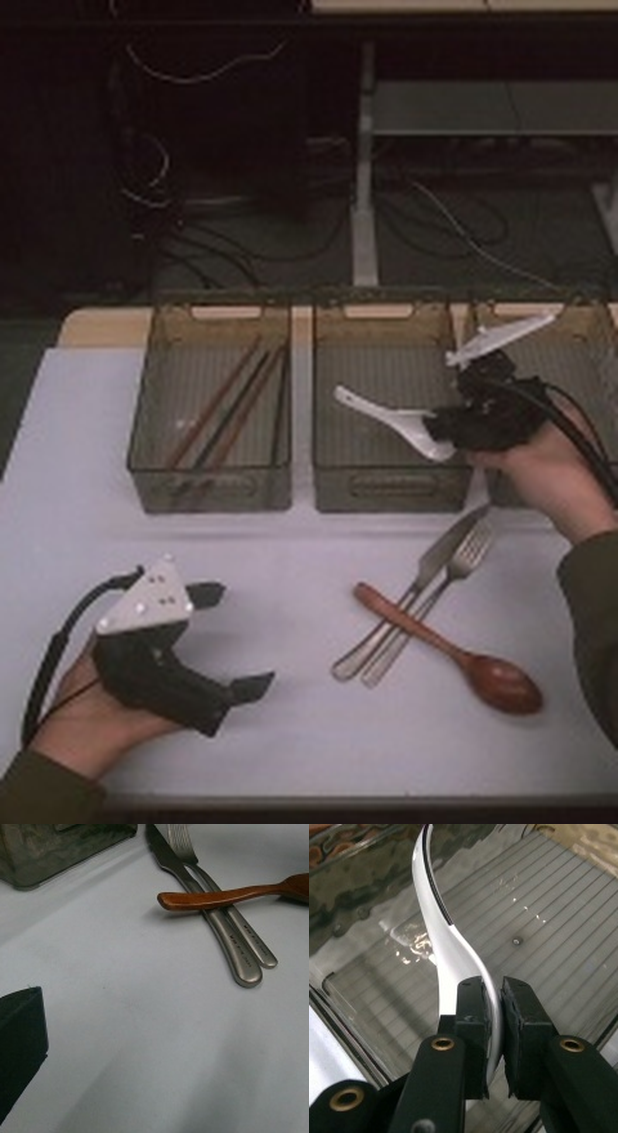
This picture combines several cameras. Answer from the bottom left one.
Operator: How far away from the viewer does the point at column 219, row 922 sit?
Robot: 20.1 cm
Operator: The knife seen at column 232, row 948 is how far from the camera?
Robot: 18.5 cm
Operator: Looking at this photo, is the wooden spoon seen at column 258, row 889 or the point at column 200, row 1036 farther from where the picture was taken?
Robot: The wooden spoon seen at column 258, row 889
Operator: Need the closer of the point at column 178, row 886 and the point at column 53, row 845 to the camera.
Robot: The point at column 53, row 845
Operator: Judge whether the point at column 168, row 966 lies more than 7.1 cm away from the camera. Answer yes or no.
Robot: Yes
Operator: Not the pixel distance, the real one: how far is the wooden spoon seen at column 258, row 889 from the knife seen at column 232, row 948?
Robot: 6.9 cm
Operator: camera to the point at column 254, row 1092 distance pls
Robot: 12.9 cm
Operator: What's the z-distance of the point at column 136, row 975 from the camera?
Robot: 16.6 cm
